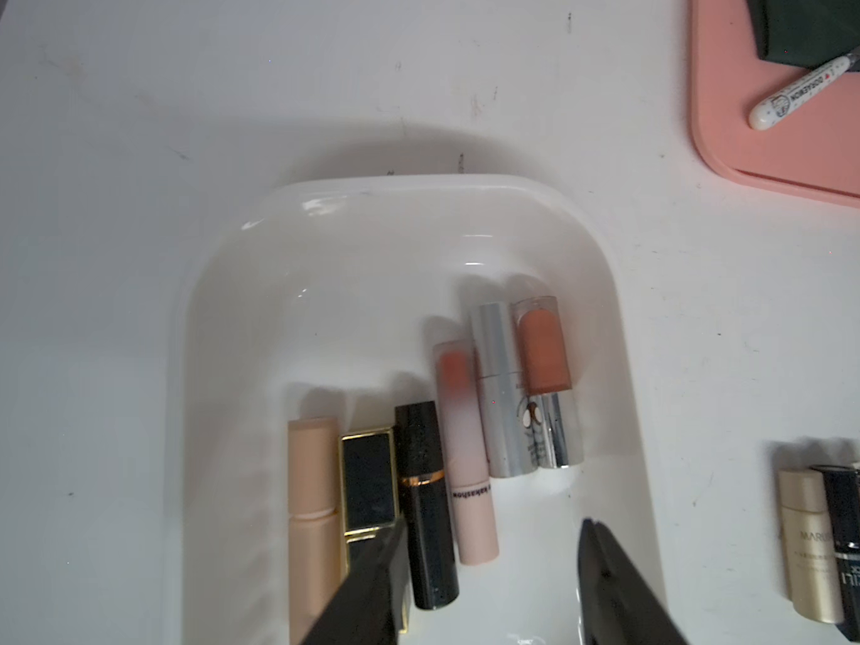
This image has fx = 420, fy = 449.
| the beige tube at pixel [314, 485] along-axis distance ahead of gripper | 0.063 meters |
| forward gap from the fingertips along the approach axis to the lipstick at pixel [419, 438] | 0.078 meters |
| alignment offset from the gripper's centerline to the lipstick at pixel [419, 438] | Left by 0.032 meters / down by 0.046 meters |
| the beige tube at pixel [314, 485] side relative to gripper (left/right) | Left |
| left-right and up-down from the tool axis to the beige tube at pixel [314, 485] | Left by 0.074 meters / down by 0.055 meters |
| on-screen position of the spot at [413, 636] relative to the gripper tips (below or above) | Below |
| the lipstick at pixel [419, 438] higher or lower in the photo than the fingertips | Higher |
